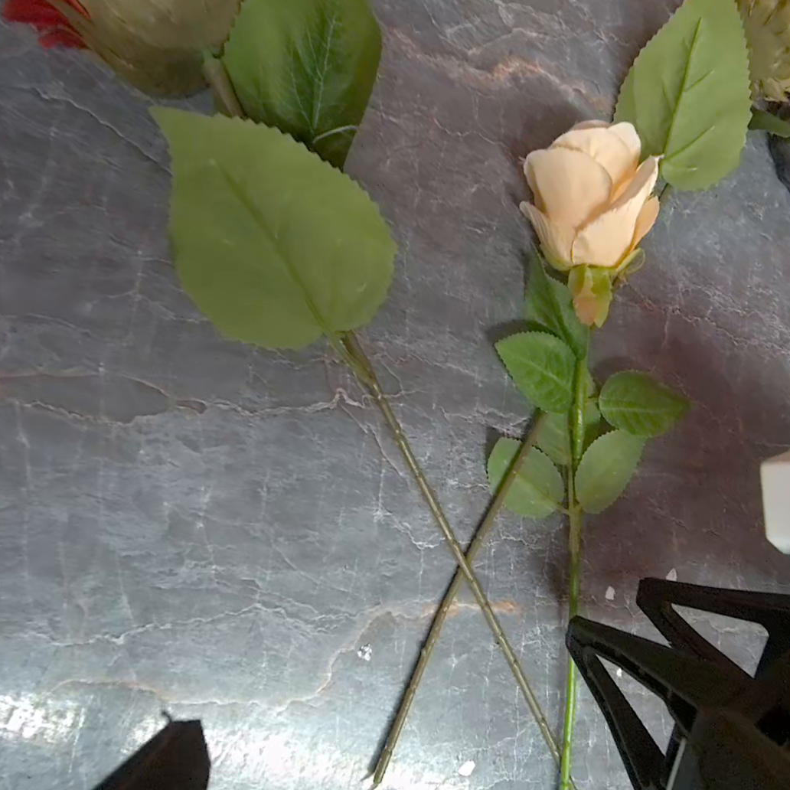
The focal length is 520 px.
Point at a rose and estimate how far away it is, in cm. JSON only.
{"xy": [593, 212], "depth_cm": 23.6}
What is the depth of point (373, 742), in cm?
23.6
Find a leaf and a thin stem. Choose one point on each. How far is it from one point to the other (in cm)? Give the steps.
Leaf: pixel (282, 240), depth ~ 16.6 cm
Thin stem: pixel (405, 448), depth ~ 24.1 cm
Offset in the image plane ~ 7.0 cm
Depth offset = 24.1 - 16.6 = 7.5 cm
Straight-line distance = sqrt(offset in the image plane**2 + depth offset**2) = sqrt(7.0**2 + 7.5**2) = 10.3 cm
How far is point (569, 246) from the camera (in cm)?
24.6
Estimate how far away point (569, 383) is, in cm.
26.9
